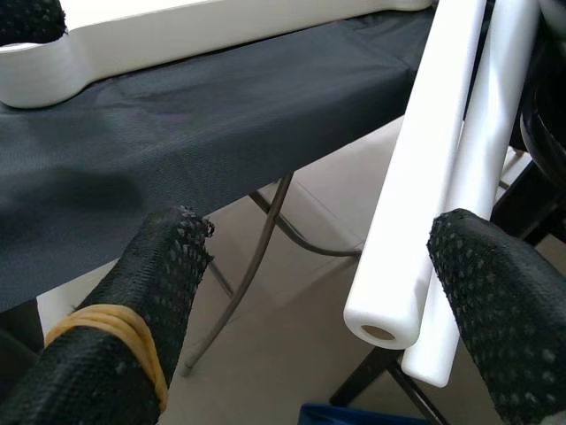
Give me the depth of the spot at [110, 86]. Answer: Depth: 0.248 m.
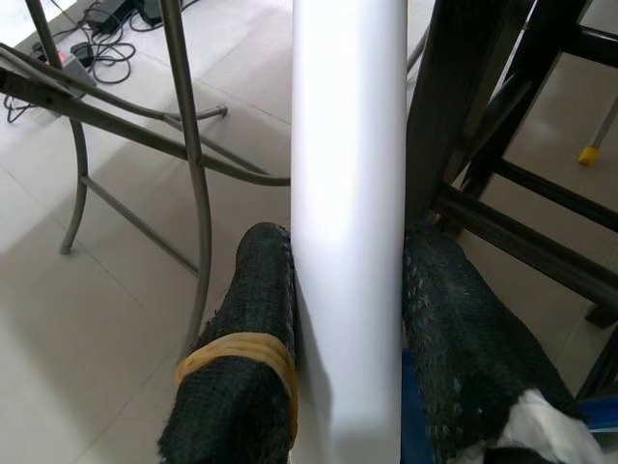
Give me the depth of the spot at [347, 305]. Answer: Depth: 0.077 m.
